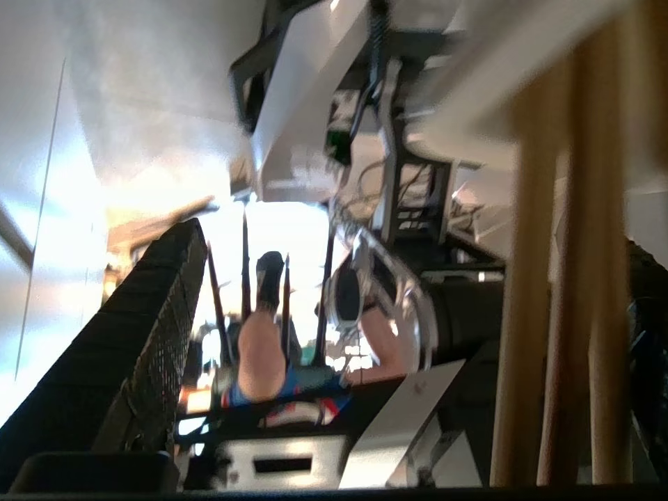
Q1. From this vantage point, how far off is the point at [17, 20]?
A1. 51.8 cm

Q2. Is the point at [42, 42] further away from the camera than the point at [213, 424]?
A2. yes

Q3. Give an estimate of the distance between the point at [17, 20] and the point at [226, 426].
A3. 50.9 cm

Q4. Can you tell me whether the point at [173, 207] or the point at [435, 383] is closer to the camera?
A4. the point at [435, 383]

